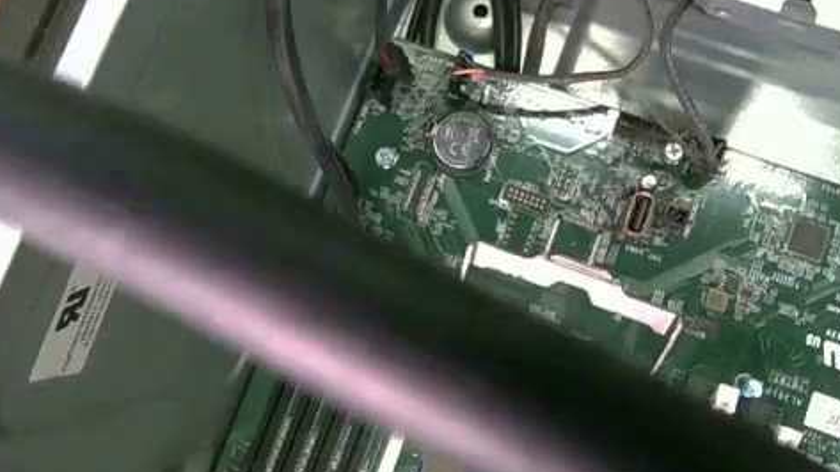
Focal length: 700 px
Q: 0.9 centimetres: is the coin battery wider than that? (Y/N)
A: Y.
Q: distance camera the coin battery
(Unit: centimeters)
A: 24.6 centimetres.
